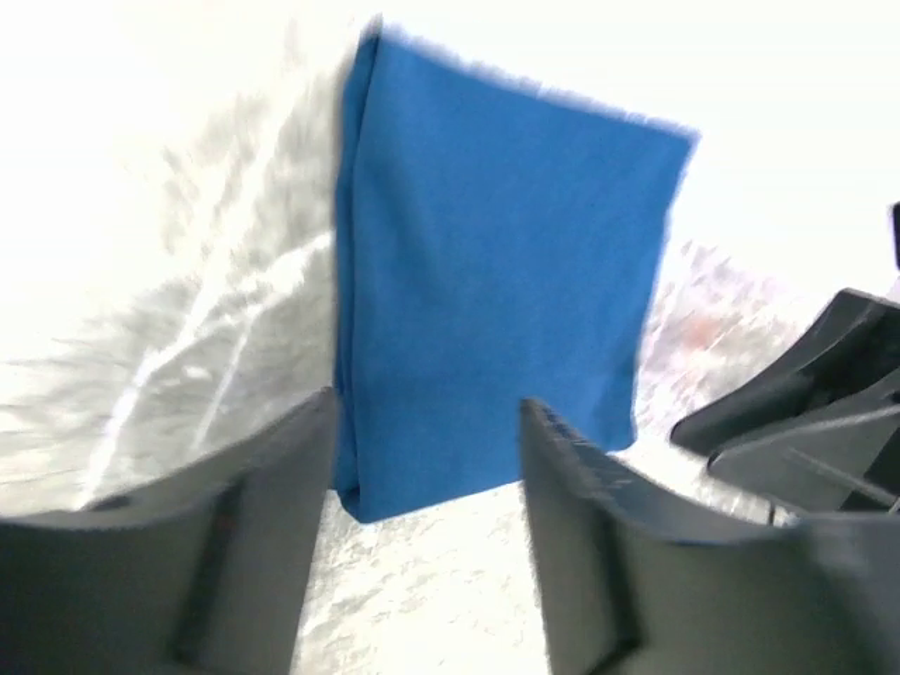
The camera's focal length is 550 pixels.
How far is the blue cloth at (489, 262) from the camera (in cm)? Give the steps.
Actual size ≈ 20.6 cm
Edge pixels: (441, 501), (523, 94)
Size in the image = √((523 - 441)² + (501 - 94)²) = 415 px
Depth = focal length × actual size / size in the image = 550 × 20.6 / 415 = 27.3 cm
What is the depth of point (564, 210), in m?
0.301
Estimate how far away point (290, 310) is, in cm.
23.3
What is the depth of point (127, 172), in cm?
19.1
